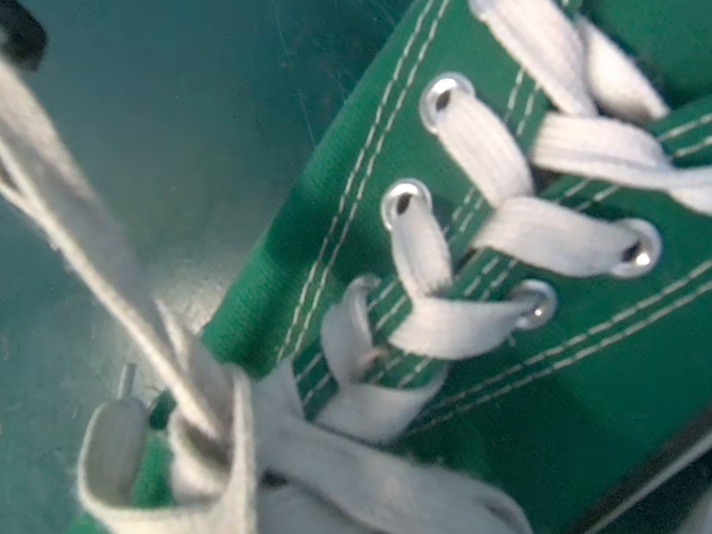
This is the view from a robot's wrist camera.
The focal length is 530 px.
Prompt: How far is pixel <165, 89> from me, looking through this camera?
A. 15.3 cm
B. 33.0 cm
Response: A

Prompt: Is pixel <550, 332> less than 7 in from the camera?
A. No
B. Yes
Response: B

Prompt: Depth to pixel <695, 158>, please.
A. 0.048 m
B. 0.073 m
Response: B

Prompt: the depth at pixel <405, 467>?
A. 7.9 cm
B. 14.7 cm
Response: A

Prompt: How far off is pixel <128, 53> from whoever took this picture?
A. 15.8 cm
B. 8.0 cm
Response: A

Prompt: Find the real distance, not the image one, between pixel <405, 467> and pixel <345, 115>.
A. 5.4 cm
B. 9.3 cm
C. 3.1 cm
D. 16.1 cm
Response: A

